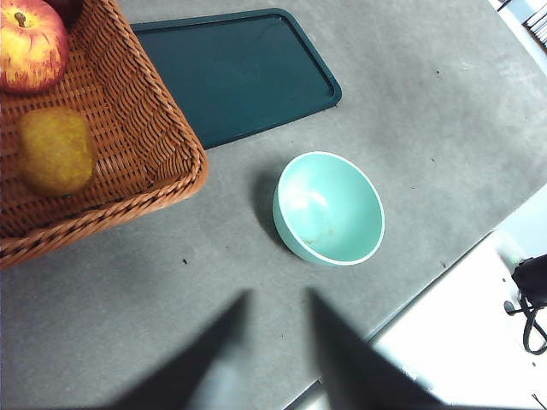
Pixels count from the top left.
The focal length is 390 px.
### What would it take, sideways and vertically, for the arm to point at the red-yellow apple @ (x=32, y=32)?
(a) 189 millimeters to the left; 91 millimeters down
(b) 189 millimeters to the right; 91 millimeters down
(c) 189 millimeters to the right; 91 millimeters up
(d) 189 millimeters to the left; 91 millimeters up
d

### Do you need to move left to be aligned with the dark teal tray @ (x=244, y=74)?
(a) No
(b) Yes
b

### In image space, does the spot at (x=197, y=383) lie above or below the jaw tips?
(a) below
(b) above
a

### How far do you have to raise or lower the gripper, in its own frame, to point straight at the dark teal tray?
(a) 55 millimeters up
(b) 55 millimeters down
a

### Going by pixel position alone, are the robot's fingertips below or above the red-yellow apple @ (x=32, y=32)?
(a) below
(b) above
a

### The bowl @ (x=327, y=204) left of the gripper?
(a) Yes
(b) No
b

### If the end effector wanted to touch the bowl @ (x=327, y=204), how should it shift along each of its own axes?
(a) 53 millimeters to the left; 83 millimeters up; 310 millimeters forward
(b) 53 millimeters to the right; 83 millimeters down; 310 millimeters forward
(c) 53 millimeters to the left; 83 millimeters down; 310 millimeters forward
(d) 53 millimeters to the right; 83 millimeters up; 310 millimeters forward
b

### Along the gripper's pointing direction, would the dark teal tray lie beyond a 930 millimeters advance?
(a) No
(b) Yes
a

